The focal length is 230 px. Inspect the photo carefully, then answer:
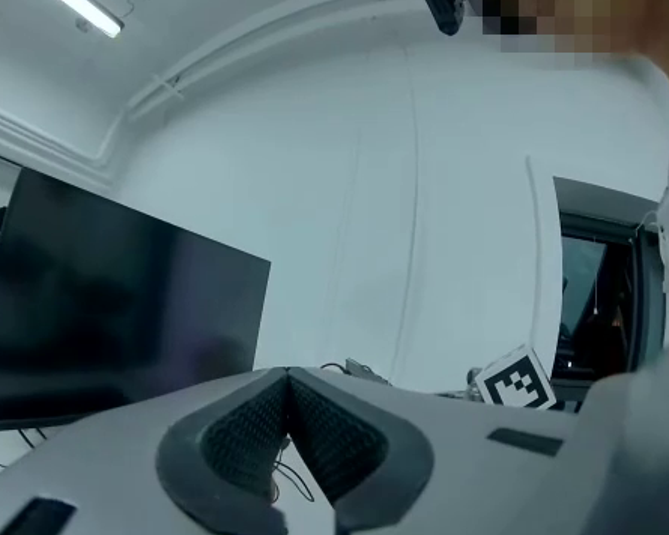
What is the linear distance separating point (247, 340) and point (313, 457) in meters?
0.56

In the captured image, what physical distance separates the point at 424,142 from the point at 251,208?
98.7 cm

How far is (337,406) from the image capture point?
7.5 cm

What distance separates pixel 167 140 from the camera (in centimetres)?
181.3

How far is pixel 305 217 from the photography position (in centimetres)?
111.4

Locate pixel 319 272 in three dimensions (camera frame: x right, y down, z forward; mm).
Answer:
(-68, 25, 1037)

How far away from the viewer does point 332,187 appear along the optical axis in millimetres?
1095

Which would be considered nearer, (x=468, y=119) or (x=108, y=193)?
(x=468, y=119)

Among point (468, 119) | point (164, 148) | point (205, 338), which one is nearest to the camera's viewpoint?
point (205, 338)

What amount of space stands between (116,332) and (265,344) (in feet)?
2.77

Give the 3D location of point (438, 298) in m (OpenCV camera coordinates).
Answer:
(0.401, 0.119, 0.864)

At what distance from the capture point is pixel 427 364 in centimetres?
82.8

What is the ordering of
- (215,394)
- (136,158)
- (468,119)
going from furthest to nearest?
(136,158)
(468,119)
(215,394)

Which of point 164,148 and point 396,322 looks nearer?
point 396,322

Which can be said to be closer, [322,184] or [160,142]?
[322,184]

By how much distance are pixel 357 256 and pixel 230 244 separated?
75.4cm

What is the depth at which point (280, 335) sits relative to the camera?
1.03 m

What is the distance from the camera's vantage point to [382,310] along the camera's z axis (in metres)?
0.92

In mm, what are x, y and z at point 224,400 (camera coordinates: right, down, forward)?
(-38, 50, 70)

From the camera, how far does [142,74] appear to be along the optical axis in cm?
145.7

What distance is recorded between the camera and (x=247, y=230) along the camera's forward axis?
1216 mm

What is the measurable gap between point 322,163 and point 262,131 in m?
0.60

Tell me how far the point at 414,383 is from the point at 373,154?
1033 millimetres
